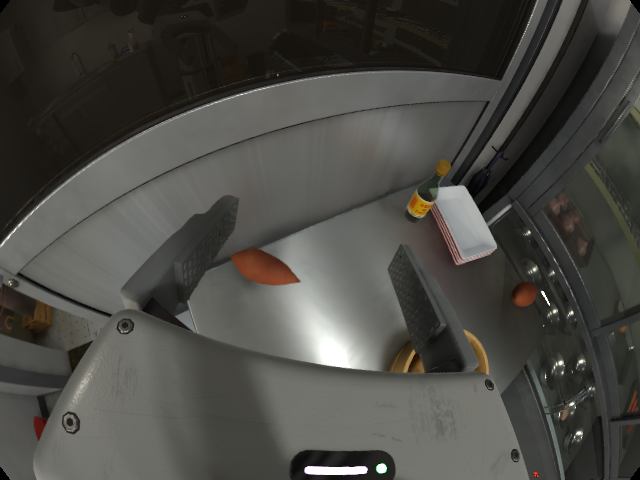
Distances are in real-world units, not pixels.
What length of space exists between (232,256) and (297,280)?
143 mm

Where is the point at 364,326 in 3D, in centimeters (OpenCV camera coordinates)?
(8.9, 17.3, 44.5)

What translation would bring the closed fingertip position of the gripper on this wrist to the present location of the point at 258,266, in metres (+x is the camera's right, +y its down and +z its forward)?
(-0.114, 0.052, 0.284)

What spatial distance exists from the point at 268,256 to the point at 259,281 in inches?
2.04

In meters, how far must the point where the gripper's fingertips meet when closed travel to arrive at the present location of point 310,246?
0.38

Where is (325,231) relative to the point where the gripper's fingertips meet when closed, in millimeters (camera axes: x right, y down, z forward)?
(13, -17, 393)

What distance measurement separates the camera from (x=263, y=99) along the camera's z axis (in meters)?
0.24

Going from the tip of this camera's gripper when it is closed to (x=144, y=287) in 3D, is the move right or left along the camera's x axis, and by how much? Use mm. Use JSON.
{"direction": "left", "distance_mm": 53}

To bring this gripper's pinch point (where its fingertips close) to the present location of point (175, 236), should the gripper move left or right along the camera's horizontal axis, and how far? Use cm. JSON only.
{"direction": "left", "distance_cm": 5.8}

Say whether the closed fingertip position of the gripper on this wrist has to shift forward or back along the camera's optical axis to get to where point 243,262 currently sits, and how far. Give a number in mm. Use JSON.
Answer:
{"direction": "forward", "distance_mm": 292}

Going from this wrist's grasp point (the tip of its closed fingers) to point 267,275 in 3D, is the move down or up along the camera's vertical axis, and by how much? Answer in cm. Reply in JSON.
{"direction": "down", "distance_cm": 6.9}

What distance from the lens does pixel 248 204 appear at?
1.350 feet

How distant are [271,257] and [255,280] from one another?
5.5 cm

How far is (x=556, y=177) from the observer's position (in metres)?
0.45

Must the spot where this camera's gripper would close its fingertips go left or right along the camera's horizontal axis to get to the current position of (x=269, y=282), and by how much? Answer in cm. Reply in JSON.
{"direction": "left", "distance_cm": 9.6}

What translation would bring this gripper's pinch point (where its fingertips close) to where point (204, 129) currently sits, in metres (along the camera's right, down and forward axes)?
(-0.137, -0.129, 0.091)

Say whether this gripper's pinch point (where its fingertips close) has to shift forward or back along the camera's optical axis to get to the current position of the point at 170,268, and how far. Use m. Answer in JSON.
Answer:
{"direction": "back", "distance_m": 0.075}

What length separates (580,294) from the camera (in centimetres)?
44.5

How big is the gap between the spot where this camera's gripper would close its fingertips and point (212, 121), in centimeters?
20.6

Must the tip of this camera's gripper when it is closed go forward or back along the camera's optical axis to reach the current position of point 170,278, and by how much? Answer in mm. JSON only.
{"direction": "back", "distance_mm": 74}
